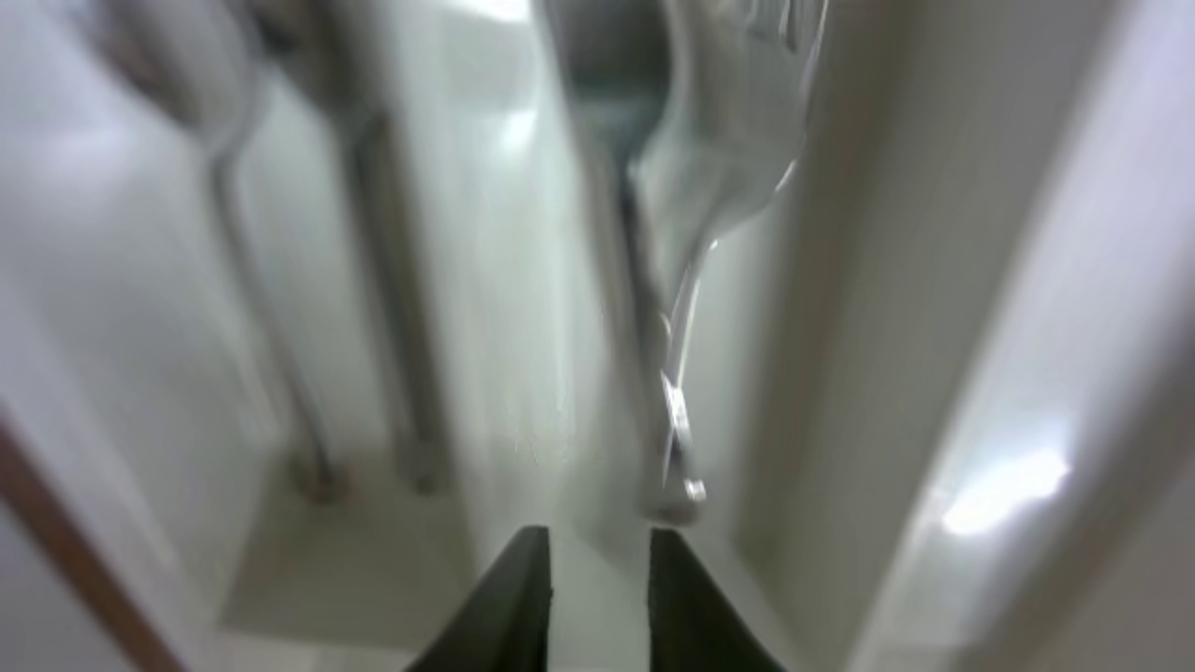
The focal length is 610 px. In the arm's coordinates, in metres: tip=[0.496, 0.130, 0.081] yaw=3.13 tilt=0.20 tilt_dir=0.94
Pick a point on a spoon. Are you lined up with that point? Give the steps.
Spoon: at (122, 27)
Spot straight below the gripper: (631, 284)
Error right in the picture ≈ -0.119 m
Error up in the picture ≈ 0.063 m
Picture right, in the arm's axes = (cos(yaw), sin(yaw)) = (cos(3.13), sin(3.13)) = (-1.000, 0.012)
Picture up, in the arm's axes = (-sin(yaw), cos(yaw)) = (-0.012, -1.000)
Move = error right × picture right + error up × picture up = -0.119 × (-1.000, 0.012) + 0.063 × (-0.012, -1.000) = (0.118, -0.064) m
Target = tip + move = (0.496, 0.130) + (0.118, -0.064) = (0.614, 0.066) m
Length of the move = √(0.118² + (-0.064)²) = 0.134 m
Lined up (within 0.02 m)? 0.134 ≥ 0.02, so no
